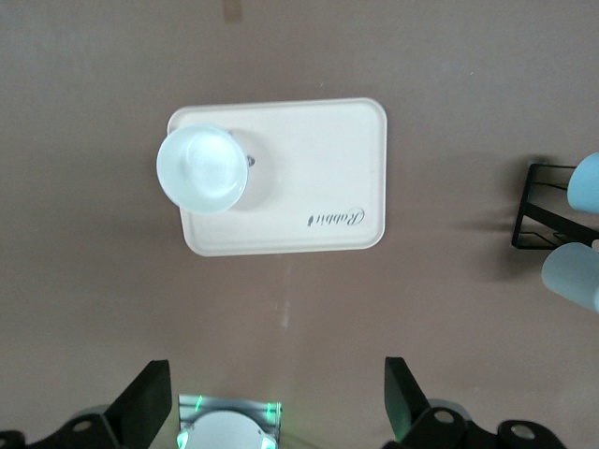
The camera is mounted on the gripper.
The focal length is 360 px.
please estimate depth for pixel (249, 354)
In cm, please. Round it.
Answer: 64cm
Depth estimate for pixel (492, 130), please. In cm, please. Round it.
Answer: 51cm
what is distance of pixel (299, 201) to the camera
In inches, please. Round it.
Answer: 22in
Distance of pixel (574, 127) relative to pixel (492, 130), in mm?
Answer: 115mm
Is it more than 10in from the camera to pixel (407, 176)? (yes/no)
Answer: yes
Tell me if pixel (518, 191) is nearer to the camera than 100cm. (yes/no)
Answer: yes
